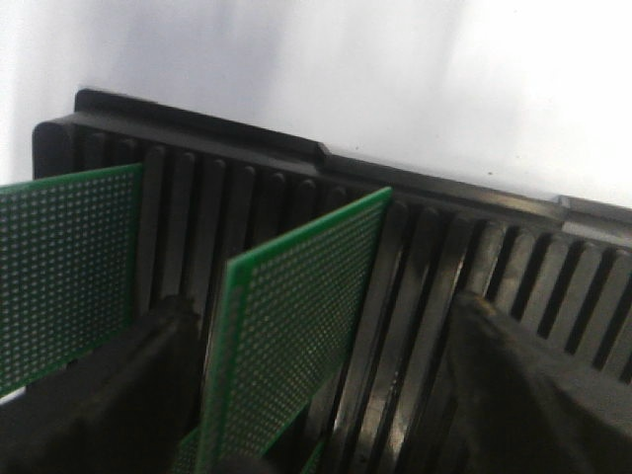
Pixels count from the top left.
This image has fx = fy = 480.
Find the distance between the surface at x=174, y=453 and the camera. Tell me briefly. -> I'd say 10.1 cm.
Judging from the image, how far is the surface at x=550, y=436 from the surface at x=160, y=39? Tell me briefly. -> I'd say 16.9 cm.
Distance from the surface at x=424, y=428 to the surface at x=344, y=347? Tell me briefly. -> About 4.0 cm, straight-line.
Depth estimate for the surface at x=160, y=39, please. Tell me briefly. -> Close to 17.7 cm.
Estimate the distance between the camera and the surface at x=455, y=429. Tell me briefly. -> About 16.2 cm.
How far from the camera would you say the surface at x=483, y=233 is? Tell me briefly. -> Roughly 14.4 cm from the viewpoint.
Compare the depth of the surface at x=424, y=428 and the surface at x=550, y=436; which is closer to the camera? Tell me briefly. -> Going with the surface at x=550, y=436.
